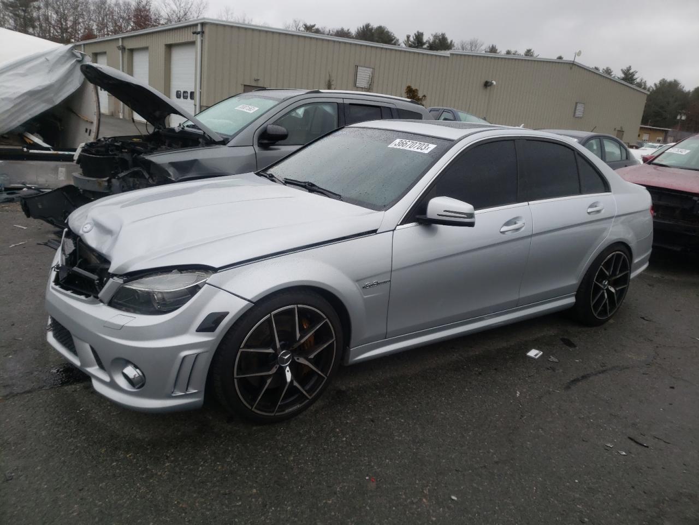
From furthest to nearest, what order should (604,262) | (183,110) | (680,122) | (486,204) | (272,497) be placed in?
(680,122)
(183,110)
(604,262)
(486,204)
(272,497)

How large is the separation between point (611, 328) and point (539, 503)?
2686mm

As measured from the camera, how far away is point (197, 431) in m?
2.82

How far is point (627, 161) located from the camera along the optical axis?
10.2 meters

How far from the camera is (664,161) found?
7395 millimetres

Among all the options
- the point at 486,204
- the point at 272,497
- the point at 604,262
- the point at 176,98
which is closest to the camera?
the point at 272,497

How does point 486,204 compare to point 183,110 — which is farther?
point 183,110

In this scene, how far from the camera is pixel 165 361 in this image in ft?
8.04

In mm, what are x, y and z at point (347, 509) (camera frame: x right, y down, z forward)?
(-8, 1092, 2361)

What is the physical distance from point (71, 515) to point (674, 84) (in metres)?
91.6

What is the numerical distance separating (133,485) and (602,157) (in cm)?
916

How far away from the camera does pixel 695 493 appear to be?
2658mm

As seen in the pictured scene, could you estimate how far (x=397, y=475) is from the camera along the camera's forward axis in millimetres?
2596

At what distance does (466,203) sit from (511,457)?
1.41m

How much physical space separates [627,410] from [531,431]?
0.78 meters

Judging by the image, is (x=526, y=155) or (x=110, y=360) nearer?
(x=110, y=360)

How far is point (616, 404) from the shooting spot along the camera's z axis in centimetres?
344

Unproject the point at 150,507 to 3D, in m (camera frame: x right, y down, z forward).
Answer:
(-0.85, 1.04, 2.28)

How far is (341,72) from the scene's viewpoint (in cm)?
1920

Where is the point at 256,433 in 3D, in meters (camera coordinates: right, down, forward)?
(-0.49, 0.91, 2.83)

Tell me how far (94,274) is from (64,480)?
999 mm

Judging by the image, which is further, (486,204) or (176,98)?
(176,98)

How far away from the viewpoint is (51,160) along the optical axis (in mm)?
8117
